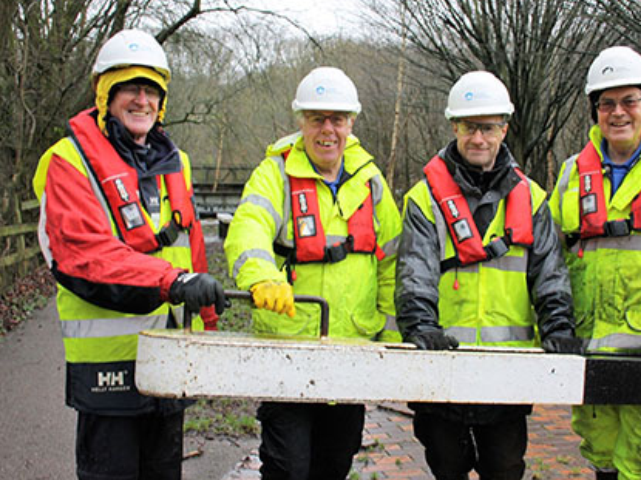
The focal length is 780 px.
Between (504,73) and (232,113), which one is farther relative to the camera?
(232,113)

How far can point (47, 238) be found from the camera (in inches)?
120

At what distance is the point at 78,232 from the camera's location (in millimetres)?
2890

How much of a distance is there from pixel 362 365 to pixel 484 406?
92 centimetres

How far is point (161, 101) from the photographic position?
336 cm

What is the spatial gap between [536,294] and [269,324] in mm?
1168

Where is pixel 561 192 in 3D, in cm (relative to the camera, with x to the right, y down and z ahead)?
(114, -23, 365)

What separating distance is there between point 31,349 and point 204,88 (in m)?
23.6

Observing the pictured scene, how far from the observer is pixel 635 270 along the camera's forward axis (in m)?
3.29

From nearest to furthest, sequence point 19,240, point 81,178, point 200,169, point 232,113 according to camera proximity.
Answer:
point 81,178, point 19,240, point 232,113, point 200,169

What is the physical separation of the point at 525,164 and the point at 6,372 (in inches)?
453

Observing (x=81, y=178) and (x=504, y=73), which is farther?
(x=504, y=73)

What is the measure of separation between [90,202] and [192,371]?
82 cm

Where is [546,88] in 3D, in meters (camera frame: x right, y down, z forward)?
(4.61, -3.10, 15.69)

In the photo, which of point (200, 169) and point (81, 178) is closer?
point (81, 178)

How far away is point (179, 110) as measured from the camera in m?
31.9

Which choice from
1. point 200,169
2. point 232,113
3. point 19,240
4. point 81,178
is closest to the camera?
point 81,178

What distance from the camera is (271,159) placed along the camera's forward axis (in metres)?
3.59

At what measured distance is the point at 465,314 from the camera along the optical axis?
3.34 m

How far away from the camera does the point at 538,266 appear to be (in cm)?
336

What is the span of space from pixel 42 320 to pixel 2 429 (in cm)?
484

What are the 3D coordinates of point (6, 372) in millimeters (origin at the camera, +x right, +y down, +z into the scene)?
(-2956, 1253, 7594)

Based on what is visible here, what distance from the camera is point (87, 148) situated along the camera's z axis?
303 centimetres
